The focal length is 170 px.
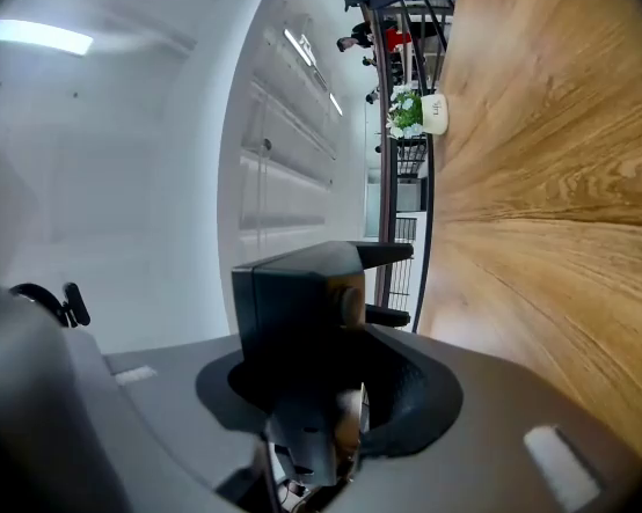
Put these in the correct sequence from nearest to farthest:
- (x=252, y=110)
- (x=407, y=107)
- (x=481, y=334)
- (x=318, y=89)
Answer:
(x=481, y=334) → (x=407, y=107) → (x=252, y=110) → (x=318, y=89)

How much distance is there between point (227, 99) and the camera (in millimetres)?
993

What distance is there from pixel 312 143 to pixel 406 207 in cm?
372.1

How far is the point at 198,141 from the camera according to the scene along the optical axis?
3.992 ft

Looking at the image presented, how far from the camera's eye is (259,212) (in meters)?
3.50

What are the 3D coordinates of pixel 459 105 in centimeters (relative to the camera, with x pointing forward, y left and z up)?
(25.8, -33.6, 35.9)

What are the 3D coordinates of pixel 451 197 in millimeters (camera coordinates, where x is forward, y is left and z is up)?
(410, -376, 164)

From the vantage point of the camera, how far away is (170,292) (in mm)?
1766

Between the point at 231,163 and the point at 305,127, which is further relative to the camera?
the point at 305,127

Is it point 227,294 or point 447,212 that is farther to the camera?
point 227,294

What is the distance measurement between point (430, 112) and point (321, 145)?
18.244 feet

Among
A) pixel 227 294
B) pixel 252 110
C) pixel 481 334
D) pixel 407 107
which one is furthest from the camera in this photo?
pixel 252 110

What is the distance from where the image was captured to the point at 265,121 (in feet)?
9.70

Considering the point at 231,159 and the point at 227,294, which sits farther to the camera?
the point at 227,294

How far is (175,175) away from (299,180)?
3.56 m

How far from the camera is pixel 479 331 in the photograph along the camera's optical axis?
223 millimetres

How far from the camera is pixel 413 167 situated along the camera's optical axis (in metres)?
4.47

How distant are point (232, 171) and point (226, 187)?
0.14 metres

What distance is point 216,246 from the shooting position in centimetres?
128.1

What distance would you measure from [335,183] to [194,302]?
569.2 centimetres

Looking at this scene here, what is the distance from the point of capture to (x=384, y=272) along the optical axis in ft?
2.70

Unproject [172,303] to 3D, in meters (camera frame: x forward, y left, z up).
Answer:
(1.811, 1.855, -0.629)

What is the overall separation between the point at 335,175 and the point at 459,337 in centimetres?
639.4
